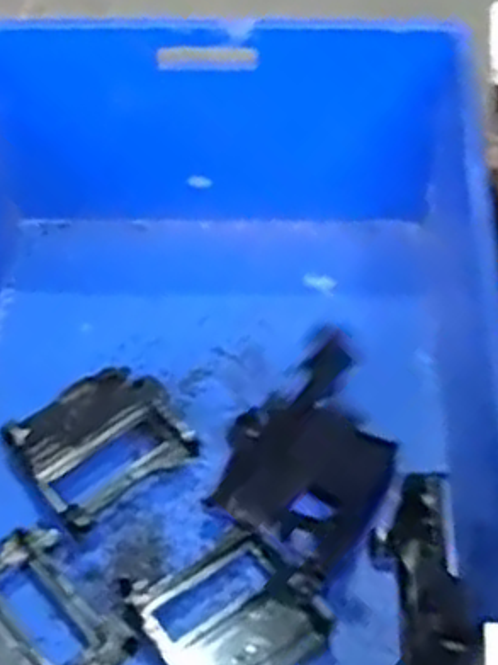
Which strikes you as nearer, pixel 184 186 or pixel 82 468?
pixel 82 468

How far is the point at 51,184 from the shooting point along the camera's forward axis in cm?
133.7

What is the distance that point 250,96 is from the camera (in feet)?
4.204

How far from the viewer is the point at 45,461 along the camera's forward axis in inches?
47.79

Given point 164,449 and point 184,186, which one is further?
point 184,186

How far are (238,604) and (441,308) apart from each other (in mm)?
460

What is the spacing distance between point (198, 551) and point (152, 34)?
58.0 cm

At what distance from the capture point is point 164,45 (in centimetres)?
120.2

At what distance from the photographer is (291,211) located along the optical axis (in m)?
1.418

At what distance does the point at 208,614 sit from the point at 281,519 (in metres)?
0.122

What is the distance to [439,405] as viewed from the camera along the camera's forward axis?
1.246 m

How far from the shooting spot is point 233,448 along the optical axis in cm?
120.2

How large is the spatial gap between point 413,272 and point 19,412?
52.6 centimetres

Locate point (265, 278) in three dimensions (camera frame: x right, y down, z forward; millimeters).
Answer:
(22, -71, 1380)

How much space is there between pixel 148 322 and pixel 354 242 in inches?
11.52

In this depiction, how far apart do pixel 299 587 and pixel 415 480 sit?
17.3 centimetres

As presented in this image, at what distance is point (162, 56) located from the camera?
1.220 meters

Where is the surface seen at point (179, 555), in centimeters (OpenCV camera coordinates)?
(-7.6, 24.1, 117.9)

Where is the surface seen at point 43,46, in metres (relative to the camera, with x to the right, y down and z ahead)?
(-0.234, -0.325, 1.191)

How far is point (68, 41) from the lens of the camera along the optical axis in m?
1.198
